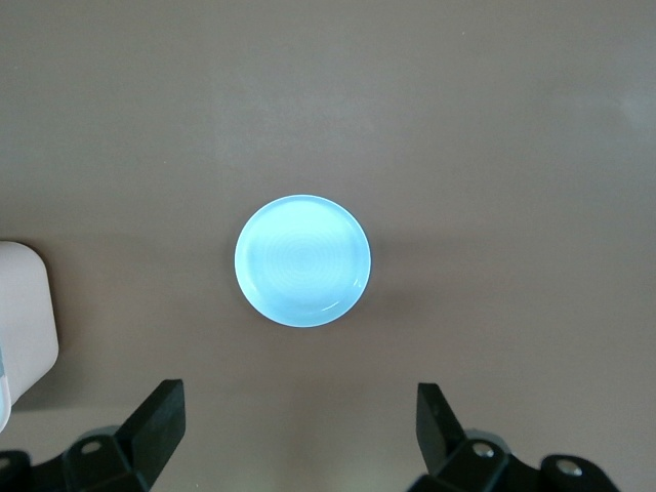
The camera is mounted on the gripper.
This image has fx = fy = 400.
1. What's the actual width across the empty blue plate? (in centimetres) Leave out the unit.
18.4
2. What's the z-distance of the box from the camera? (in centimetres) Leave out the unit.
47.2
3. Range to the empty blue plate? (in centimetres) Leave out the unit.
55.4
